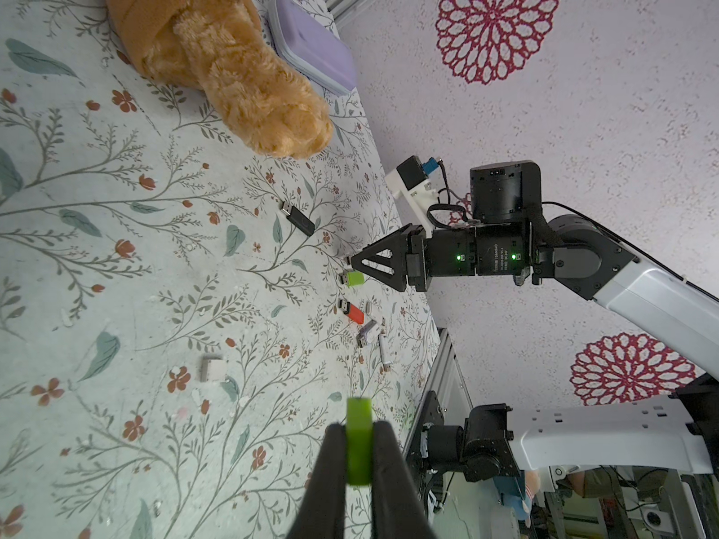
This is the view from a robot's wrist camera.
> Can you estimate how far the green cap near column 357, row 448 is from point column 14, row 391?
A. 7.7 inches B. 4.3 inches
A.
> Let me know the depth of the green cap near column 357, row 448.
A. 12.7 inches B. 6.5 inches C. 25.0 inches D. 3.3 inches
D.
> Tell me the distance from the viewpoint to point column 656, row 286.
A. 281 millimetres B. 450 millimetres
A.
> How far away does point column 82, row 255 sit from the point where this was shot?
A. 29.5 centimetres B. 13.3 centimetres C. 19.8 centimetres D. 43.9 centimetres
C.
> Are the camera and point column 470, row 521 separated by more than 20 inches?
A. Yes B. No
A.
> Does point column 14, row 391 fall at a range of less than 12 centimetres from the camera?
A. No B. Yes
A.
